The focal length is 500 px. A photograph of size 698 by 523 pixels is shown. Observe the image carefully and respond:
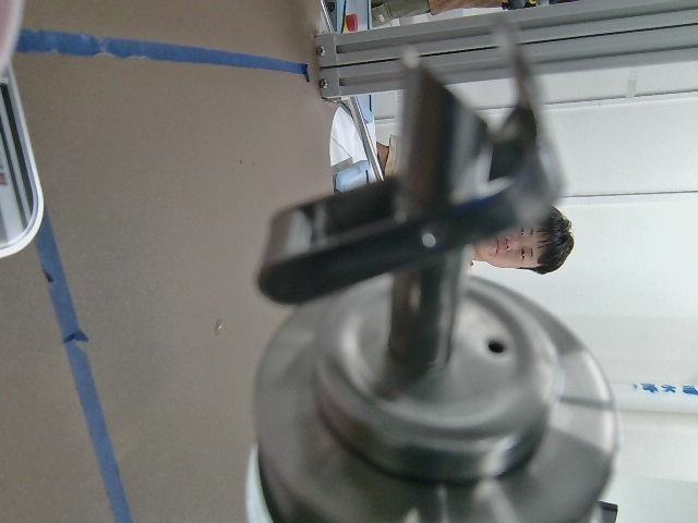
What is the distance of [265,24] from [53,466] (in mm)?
360

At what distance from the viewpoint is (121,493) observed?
0.26 metres

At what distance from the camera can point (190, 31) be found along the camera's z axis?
0.32 metres

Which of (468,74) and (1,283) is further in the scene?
(468,74)

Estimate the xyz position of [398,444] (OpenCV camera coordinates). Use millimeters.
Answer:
(11, 42, 114)

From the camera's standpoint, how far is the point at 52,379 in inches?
8.63

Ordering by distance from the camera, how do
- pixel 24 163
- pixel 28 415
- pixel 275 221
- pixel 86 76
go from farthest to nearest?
pixel 86 76 → pixel 28 415 → pixel 24 163 → pixel 275 221

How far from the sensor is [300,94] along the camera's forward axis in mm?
498

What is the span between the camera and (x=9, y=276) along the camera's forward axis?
20.0 cm

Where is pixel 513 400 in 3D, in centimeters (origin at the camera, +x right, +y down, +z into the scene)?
(3.9, 3.4, 12.1)

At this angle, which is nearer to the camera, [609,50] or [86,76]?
[86,76]

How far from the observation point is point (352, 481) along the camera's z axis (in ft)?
0.38

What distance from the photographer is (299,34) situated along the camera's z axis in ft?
1.62

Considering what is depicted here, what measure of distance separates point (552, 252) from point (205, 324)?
4.513 feet

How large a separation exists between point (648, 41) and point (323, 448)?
1.610 ft

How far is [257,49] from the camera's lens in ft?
1.35

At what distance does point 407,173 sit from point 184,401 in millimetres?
256

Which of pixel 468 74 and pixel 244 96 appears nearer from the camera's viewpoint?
pixel 244 96

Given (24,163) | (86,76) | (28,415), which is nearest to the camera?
(24,163)

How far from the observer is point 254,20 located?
406 mm

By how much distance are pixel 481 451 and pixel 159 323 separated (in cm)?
22.5

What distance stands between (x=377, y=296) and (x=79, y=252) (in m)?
0.16

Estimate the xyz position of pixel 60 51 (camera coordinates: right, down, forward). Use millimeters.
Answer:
(-130, -93, 225)
